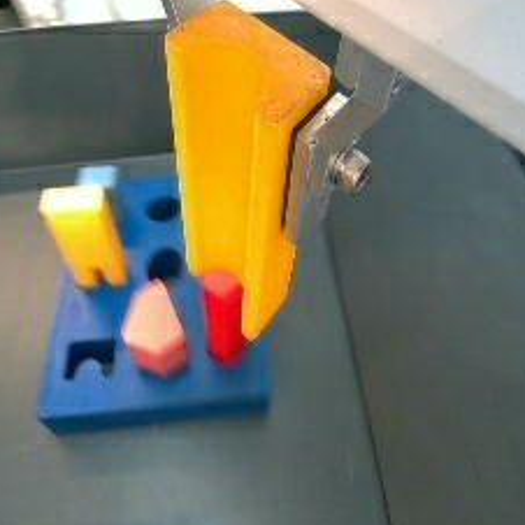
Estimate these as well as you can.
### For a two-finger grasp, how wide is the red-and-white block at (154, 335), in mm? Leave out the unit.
48

